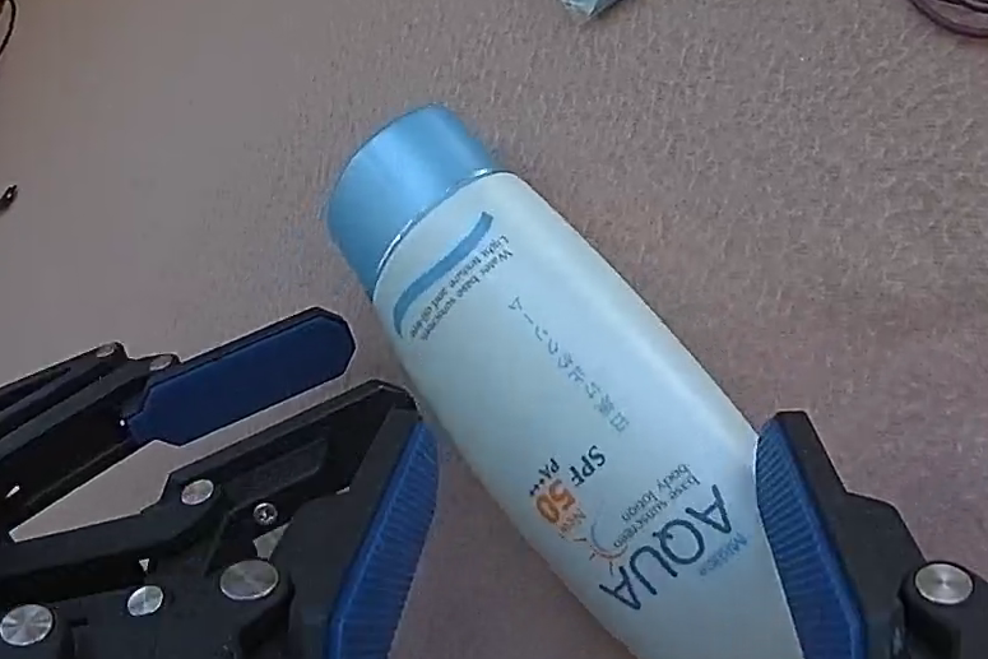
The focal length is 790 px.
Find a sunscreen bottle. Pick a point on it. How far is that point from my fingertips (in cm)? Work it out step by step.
Where the fingertips would meet: at (599, 444), depth: about 12.9 cm
Sunscreen bottle: at (565, 427), depth: about 13.3 cm
Forward = object depth - fingertip depth = 13.3 - 12.9 = 0.4 cm
Right of the fingertips: about -0.6 cm
Down from the fingertips: about -0.2 cm
Total distance = sqrt(forward^2 + right^2 + down^2) = sqrt(0.4^2 + (-0.6)^2 + (-0.2)^2) = 0.7 cm
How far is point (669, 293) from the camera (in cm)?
15.9
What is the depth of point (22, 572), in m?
0.10
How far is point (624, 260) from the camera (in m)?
0.17
